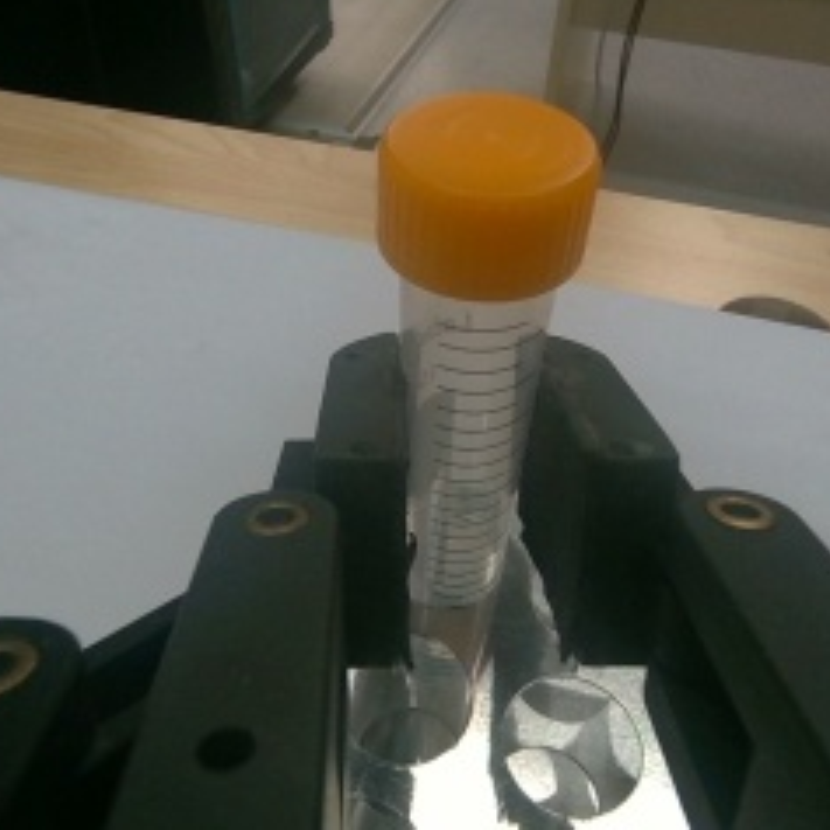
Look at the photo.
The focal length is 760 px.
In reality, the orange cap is 1.8 cm wide.
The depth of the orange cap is 6.2 cm.
